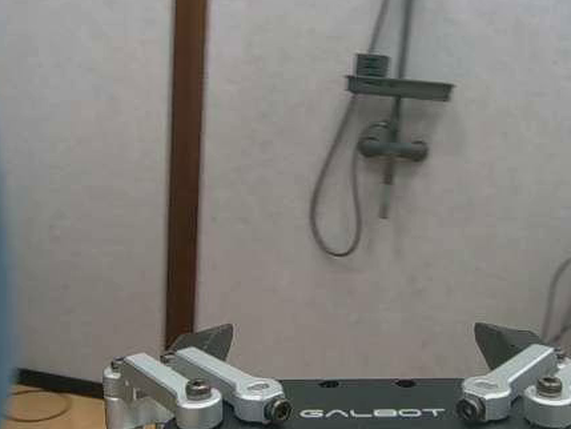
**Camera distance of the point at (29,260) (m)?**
1.842 meters

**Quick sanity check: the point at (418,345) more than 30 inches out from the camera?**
yes

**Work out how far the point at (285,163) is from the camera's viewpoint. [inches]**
61.2 inches

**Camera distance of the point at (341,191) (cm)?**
152.7 centimeters

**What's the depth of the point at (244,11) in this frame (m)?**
1.517 meters

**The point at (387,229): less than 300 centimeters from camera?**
yes

